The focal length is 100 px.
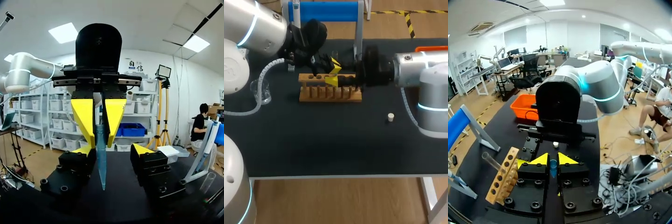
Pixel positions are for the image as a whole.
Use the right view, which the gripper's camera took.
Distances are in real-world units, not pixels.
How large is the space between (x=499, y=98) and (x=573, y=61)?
208.9 cm

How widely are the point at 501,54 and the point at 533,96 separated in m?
5.163

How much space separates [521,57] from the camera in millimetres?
4352

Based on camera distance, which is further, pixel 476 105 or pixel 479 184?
pixel 476 105

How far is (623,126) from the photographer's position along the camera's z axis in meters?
1.567

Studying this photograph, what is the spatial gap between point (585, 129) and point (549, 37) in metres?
5.134

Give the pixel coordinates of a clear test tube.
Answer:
(492,162)

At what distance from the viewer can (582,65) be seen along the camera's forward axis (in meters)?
1.677

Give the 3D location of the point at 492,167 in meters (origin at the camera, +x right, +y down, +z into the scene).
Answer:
(-0.303, 0.252, 0.327)

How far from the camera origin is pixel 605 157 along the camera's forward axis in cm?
113.8

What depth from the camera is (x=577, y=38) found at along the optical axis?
3775 millimetres

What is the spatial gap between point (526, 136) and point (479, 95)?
133.02 inches

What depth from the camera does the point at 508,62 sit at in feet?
6.467

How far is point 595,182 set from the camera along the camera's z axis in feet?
0.993

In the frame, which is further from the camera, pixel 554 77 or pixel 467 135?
pixel 467 135

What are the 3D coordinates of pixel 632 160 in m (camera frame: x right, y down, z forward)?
(0.767, 0.485, 0.745)

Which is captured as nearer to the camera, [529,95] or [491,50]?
[529,95]

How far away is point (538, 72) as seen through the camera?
1887mm
